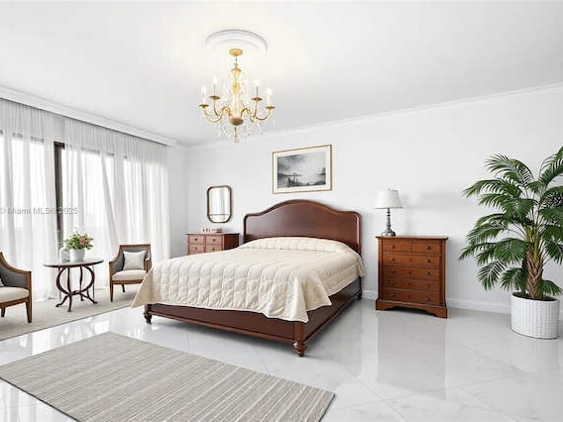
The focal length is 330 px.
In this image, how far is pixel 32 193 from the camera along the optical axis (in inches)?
165

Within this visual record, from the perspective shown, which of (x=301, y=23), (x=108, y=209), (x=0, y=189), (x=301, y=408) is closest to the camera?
(x=301, y=408)

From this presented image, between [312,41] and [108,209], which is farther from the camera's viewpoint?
[108,209]

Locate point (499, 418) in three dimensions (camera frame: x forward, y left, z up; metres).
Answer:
(1.93, -1.22, -1.17)

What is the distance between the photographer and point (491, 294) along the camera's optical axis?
13.7 feet

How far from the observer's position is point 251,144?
5.87m

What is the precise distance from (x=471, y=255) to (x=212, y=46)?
3805 millimetres

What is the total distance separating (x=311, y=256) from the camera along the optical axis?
4062 mm

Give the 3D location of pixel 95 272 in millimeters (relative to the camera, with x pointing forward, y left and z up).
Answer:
(5092, 2904, -967)

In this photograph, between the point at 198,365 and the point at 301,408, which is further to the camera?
the point at 198,365

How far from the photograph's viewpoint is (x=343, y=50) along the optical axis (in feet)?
9.68

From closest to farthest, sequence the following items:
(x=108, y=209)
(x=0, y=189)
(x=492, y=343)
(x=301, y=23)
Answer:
(x=301, y=23) → (x=492, y=343) → (x=0, y=189) → (x=108, y=209)

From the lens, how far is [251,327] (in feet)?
9.90

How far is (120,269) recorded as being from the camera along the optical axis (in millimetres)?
4741

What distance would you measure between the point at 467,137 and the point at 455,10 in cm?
221

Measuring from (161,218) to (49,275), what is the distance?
2.03m

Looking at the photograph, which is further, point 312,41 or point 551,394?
point 312,41

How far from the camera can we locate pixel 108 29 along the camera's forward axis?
2.53m

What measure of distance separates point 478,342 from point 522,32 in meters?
2.66

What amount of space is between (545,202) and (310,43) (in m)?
2.85

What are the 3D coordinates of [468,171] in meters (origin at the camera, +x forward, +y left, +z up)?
(4.29, -2.33, 0.49)

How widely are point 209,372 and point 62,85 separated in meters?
3.41

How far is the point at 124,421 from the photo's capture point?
6.07 feet
